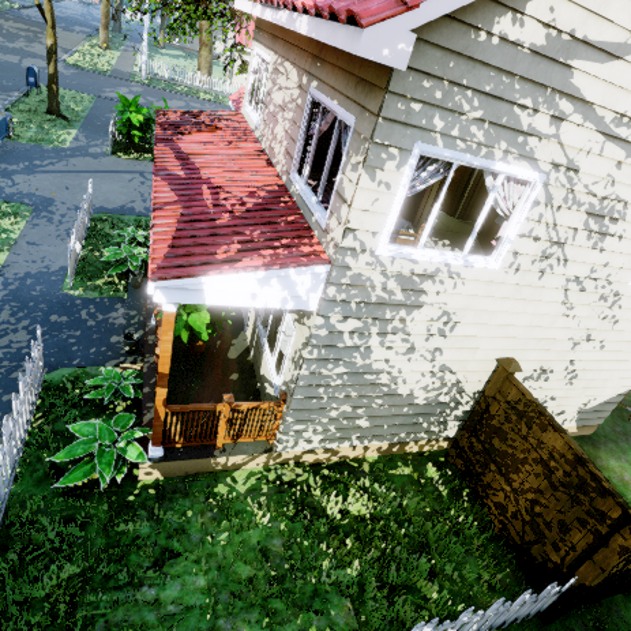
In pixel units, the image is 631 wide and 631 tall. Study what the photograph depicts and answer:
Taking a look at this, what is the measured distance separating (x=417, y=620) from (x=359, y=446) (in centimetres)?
268

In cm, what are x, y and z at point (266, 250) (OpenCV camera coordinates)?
(-59, -82, 547)

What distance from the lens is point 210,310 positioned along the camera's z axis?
801cm

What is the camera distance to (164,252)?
529cm

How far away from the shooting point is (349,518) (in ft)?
22.4

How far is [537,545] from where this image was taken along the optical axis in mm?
6483

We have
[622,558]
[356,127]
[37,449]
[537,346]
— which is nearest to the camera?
[356,127]

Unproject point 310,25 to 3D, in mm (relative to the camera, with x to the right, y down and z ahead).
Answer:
(-51, -3355, 4981)

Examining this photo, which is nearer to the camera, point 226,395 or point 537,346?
point 226,395

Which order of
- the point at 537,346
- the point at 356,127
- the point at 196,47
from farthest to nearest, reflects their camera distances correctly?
the point at 196,47, the point at 537,346, the point at 356,127

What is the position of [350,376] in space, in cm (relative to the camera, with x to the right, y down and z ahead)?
(55, 92, 660)

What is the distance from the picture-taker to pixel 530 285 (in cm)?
651

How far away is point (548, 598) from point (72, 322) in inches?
377

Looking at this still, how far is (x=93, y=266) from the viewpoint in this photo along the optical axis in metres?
11.1

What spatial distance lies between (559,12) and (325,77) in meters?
2.85

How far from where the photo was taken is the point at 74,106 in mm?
21667

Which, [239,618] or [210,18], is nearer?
[239,618]

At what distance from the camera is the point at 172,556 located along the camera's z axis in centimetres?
592

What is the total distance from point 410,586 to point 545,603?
1.88 meters

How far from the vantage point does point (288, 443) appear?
7131mm

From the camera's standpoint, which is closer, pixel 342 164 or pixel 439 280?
pixel 342 164

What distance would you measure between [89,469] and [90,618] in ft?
5.87

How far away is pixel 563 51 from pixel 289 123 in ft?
13.8
